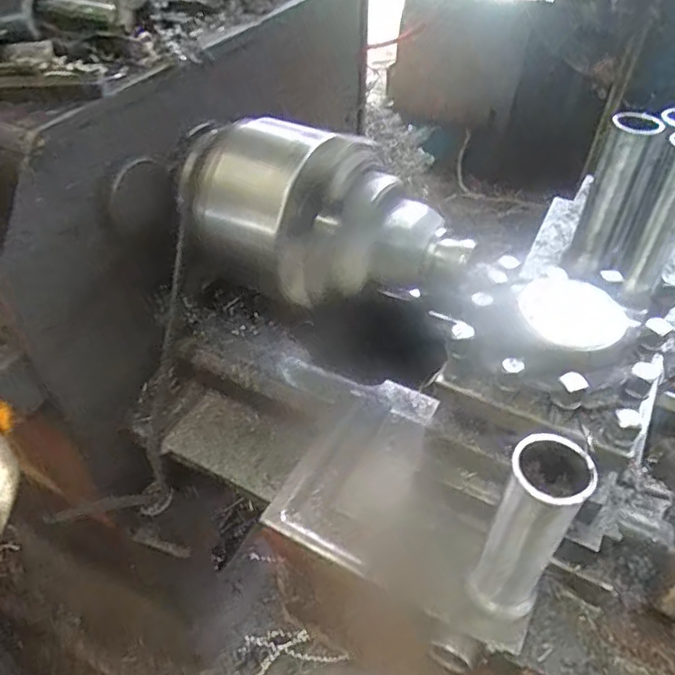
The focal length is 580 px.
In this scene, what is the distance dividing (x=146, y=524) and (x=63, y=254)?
0.477 metres

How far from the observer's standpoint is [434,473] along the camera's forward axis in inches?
20.75

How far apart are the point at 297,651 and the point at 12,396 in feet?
3.095

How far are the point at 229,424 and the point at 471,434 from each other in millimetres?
365

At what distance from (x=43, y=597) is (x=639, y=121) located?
149.8 cm

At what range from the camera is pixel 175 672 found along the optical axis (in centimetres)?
121.5

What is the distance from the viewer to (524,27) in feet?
7.385

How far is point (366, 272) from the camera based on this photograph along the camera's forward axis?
0.647 m

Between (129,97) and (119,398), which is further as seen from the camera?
(119,398)

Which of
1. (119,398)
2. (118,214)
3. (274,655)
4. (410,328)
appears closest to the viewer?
(118,214)

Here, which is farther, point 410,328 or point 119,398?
point 410,328

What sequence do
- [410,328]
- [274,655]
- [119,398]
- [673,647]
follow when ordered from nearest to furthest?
[673,647], [119,398], [410,328], [274,655]

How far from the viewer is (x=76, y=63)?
1.912 ft

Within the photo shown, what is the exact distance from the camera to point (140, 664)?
1.220 m

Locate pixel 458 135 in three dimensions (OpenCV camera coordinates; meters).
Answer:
(0.534, -0.893, 2.596)

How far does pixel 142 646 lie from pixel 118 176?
105.4 cm

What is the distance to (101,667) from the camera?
3.989 ft

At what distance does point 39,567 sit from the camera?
135.5 centimetres

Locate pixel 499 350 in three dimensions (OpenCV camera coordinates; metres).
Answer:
(0.123, 0.010, 0.444)

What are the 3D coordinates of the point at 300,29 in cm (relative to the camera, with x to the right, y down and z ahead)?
(-5.5, -45.4, 85.8)

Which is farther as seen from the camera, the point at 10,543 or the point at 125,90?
the point at 10,543

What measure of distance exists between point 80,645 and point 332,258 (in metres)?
1.092

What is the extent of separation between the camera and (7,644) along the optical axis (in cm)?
121.8
